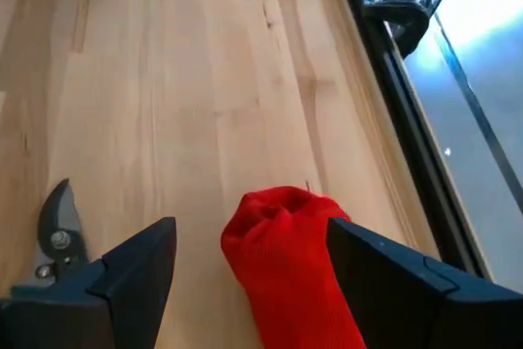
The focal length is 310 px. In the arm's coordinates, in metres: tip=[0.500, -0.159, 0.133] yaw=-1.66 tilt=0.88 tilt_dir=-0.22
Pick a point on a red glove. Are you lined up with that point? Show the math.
Red glove: pixel (292, 261)
Going straight down, the gripper lands at: (215, 288)
Offset right in the picture ≈ 0.035 m
Offset up in the picture ≈ 0.004 m
Picture right, in the arm's axes = (cos(yaw), sin(yaw)) = (cos(-1.66), sin(-1.66)) = (-0.089, -0.996)
Picture up, in the arm's axes = (-sin(yaw), cos(yaw)) = (0.996, -0.089)
Move = offset right * picture right + offset up * picture up = 0.035 * (-0.089, -0.996) + 0.004 * (0.996, -0.089) = (0.001, -0.035) m
Target = tip + move = (0.500, -0.159) + (0.001, -0.035) = (0.501, -0.194) m
Distance to move = sqrt(0.001^2 + (-0.035)^2) = 0.035 m
Lined up (within 0.02 m)? 0.035 >= 0.02, so no
